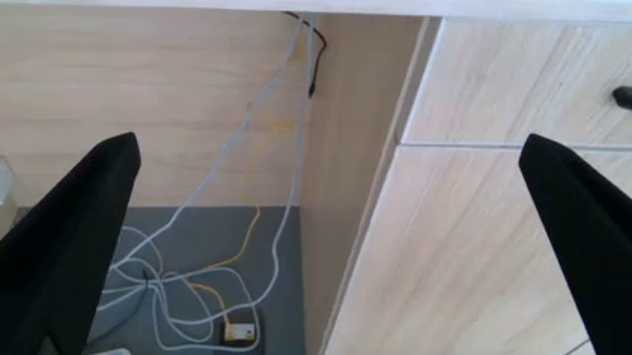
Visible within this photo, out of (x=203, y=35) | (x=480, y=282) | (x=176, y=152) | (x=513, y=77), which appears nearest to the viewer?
(x=513, y=77)

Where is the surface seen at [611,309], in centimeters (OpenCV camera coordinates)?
(5.6, 2.5, 9.7)

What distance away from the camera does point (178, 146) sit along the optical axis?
3.564 ft

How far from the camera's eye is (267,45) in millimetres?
894

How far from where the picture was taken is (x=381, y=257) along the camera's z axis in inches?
23.30

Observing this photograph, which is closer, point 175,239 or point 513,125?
point 513,125

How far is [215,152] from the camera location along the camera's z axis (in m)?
1.112

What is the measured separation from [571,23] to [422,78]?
0.343 feet

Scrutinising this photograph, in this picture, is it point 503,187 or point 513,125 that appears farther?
point 503,187

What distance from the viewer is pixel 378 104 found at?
1.563 ft

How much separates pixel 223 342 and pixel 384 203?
715 millimetres

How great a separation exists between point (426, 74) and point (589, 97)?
139 mm

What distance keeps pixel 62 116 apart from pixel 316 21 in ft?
1.822

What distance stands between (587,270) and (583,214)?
0.011m

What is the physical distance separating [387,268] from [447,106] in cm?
27.1

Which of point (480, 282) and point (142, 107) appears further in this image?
point (142, 107)

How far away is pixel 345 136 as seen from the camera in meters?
0.636

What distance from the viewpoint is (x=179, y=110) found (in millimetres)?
1007

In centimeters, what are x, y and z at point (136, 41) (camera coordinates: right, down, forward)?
(-31.4, -23.9, 87.2)

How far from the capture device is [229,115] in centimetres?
102.6

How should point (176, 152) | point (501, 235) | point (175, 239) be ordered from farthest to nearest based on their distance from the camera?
point (175, 239)
point (176, 152)
point (501, 235)

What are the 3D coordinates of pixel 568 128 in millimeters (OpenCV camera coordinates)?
(215, -41, 433)

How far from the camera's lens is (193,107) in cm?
100.1
